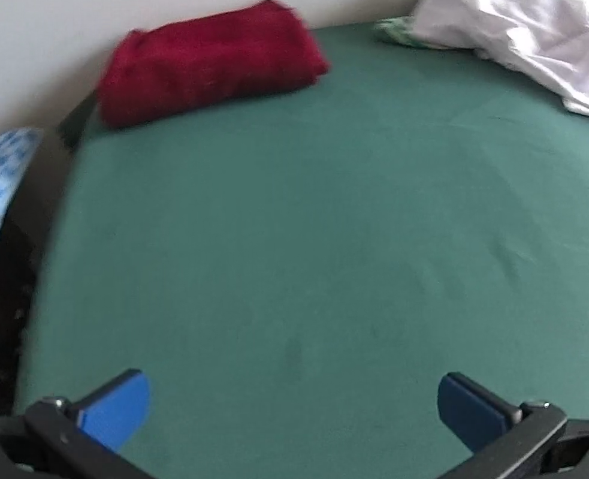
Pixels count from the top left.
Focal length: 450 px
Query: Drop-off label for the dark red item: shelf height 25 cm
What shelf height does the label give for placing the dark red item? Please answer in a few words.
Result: 25 cm
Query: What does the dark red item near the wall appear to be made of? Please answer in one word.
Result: Fabric
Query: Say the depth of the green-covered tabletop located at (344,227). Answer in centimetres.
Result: about 32.8 centimetres
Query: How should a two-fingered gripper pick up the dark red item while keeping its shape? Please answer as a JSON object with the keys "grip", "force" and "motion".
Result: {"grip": "pinch all the layers together", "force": "gentle but firm", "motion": "lift slowly and keep it level"}
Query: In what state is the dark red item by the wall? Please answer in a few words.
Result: Folded into a bundle
